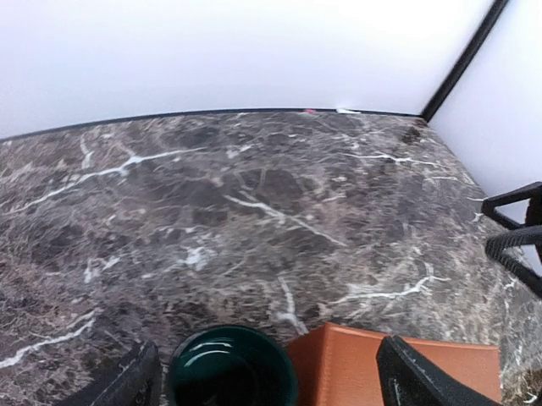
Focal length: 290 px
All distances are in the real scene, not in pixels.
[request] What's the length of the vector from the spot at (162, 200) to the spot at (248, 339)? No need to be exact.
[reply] Roughly 20 cm
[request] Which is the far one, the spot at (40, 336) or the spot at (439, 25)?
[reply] The spot at (439, 25)
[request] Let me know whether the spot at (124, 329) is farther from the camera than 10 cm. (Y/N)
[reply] Y
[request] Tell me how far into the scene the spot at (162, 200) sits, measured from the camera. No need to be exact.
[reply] Roughly 33 cm
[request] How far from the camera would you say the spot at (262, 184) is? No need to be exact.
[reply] Roughly 39 cm
